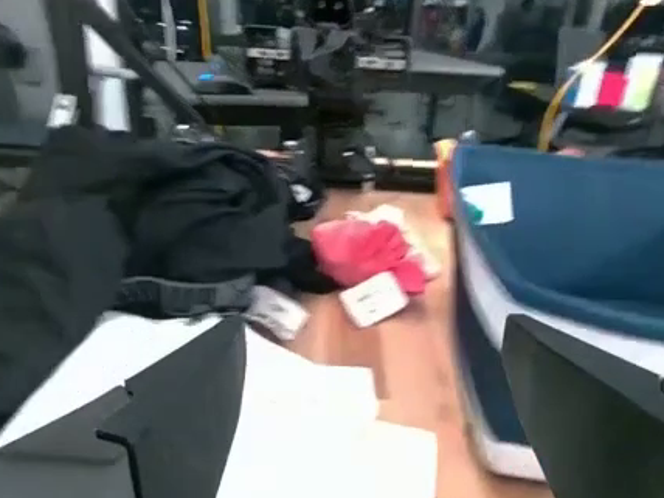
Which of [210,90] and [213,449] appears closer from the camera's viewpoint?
[213,449]

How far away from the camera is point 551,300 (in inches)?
8.14

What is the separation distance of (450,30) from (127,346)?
12.176ft

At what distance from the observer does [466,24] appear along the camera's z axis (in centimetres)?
348.4

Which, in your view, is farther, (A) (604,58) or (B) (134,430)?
(A) (604,58)

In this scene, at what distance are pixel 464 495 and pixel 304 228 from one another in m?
0.379

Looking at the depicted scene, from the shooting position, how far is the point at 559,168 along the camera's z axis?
0.456m

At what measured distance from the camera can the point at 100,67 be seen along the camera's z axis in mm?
699

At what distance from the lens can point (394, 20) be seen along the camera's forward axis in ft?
1.802

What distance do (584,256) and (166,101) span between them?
56.3 cm

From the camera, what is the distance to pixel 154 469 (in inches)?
2.48

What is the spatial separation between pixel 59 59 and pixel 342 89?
1.300ft

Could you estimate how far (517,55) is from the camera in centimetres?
351.8

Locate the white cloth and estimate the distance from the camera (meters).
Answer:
(311, 447), 0.298 meters

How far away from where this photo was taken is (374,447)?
300 millimetres

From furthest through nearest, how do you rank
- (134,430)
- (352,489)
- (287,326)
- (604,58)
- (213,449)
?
1. (604,58)
2. (287,326)
3. (352,489)
4. (213,449)
5. (134,430)

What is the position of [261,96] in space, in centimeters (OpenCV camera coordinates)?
(-15.3, -33.0, 109.2)

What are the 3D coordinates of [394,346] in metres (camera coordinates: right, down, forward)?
(0.050, 0.077, 0.396)
